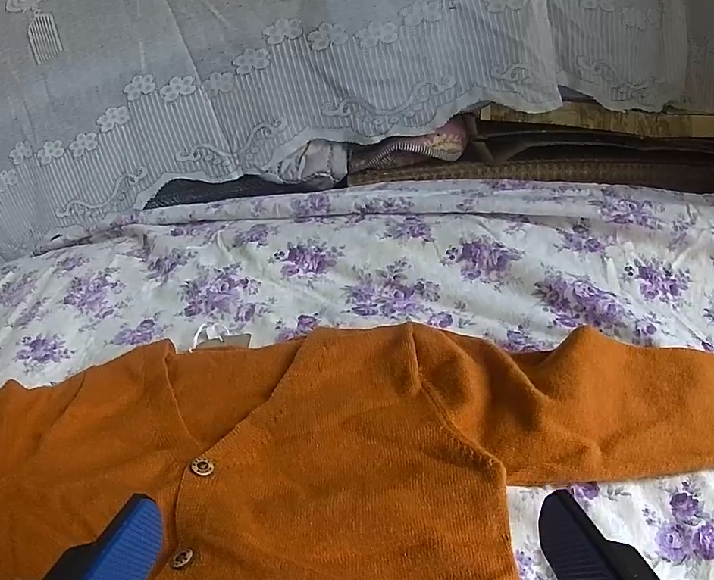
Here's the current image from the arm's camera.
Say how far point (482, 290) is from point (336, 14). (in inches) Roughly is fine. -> My estimate is 16 in.
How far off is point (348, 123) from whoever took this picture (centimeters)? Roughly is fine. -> Approximately 58 cm.
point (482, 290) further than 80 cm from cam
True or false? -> False.
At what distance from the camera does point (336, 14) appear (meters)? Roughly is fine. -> That's 0.52 m.
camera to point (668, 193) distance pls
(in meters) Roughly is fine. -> Somewhere near 0.41 m.
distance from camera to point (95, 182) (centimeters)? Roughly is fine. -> About 62 cm.
